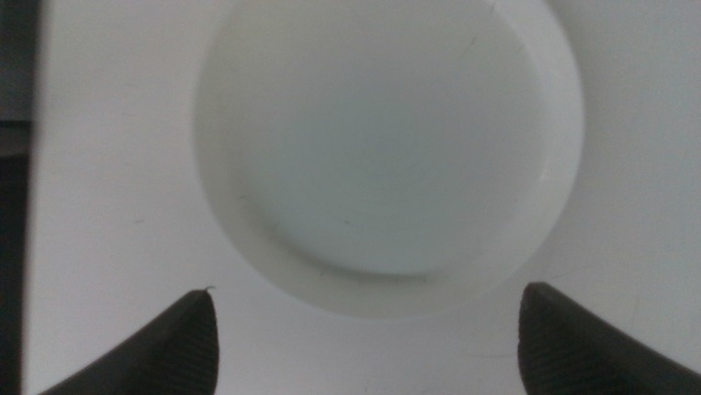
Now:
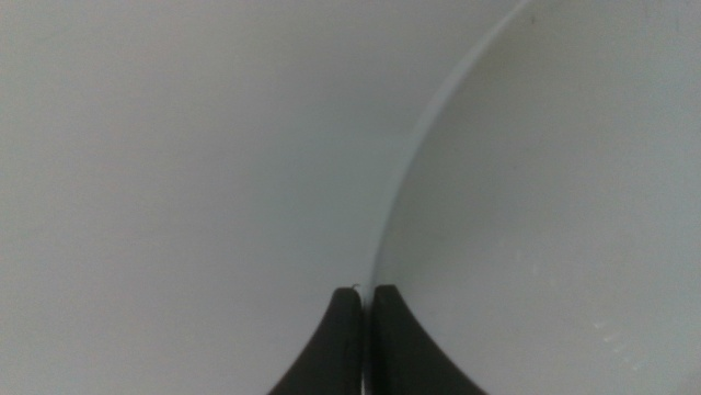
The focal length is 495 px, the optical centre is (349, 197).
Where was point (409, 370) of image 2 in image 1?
on the gripper
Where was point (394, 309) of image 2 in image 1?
on the gripper
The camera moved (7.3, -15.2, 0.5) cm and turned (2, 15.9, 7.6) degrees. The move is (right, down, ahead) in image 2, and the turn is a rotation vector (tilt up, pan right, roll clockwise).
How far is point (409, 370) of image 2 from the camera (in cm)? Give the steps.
In image 1: it moves with the camera, so can't triangulate
Estimated depth ~ 8.0 cm
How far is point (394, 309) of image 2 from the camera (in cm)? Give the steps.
In image 1: it moves with the camera, so can't triangulate
Estimated depth ~ 10.2 cm
